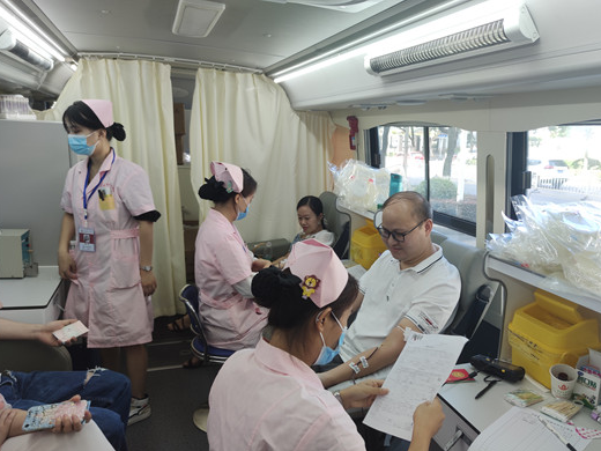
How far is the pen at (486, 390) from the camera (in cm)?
145.7
